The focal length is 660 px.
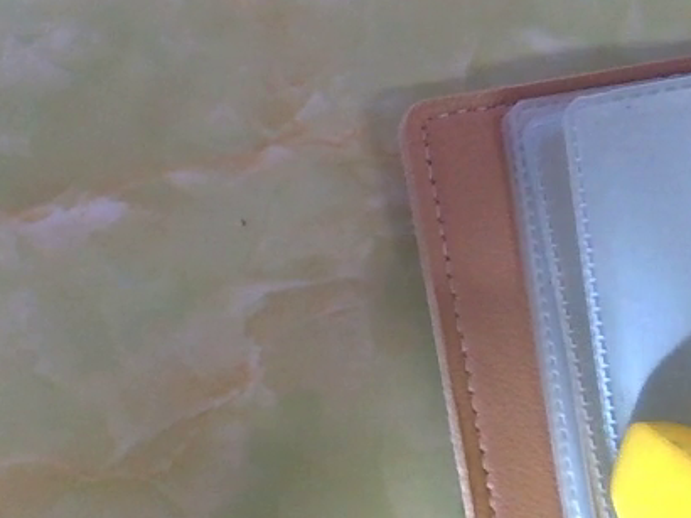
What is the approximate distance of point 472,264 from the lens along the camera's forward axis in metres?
0.108

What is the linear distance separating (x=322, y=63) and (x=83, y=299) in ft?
0.188

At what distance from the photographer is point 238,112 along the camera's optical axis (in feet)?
0.364

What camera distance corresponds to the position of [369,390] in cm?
11.0

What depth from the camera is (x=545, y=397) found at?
10.7 cm

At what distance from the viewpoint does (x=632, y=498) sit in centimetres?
9.7

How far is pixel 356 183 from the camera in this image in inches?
4.36

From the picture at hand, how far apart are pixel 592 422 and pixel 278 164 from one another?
63 mm

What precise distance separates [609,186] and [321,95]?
0.156 ft

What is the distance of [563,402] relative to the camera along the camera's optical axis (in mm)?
107

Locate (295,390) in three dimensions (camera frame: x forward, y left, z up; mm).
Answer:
(110, 8, -21)

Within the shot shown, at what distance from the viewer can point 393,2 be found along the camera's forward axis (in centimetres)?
11.2

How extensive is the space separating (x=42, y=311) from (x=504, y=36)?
91mm

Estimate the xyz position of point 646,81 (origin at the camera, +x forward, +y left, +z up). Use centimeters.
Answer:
(10.7, -4.7, 2.8)

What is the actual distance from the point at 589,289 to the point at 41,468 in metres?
0.093

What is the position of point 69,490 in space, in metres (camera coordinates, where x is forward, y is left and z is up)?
(0.109, 0.046, -0.038)

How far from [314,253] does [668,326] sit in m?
0.055

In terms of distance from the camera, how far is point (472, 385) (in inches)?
4.25
